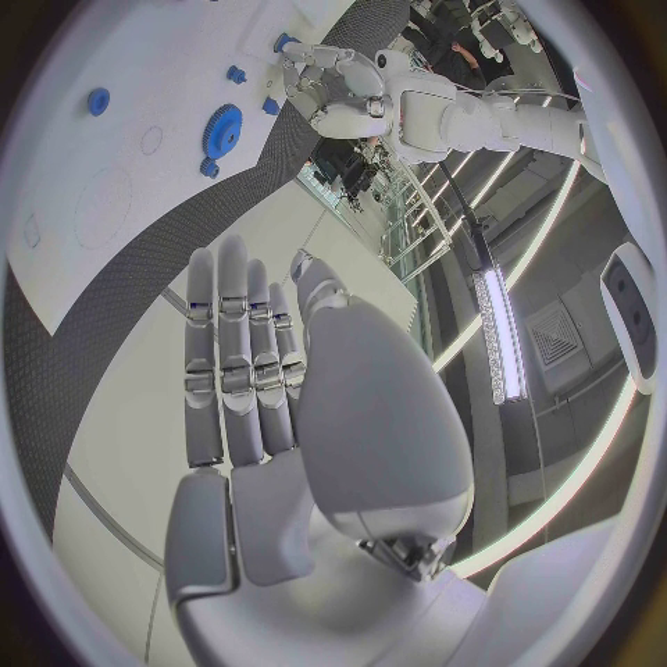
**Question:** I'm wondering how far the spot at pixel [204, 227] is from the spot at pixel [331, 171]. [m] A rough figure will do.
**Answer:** about 1.62 meters

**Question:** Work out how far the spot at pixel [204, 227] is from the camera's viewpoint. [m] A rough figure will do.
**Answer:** about 0.29 meters

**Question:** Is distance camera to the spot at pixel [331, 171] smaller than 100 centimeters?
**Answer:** nope

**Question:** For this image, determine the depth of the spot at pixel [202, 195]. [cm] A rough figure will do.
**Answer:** about 22 centimeters

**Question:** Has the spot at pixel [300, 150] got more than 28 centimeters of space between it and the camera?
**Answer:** yep

